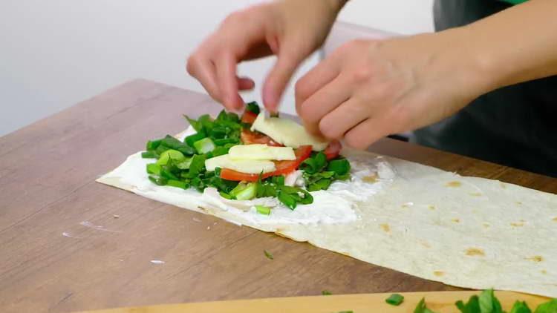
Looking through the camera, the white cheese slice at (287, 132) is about 0.745m away.
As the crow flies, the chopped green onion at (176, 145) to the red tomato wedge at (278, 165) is 0.070m.
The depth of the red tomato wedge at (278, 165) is 0.726m.
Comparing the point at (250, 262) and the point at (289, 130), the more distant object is the point at (289, 130).
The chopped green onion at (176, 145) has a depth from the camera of 0.753m.
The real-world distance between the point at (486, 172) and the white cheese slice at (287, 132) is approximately 0.126m.
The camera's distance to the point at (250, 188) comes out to 0.709m.
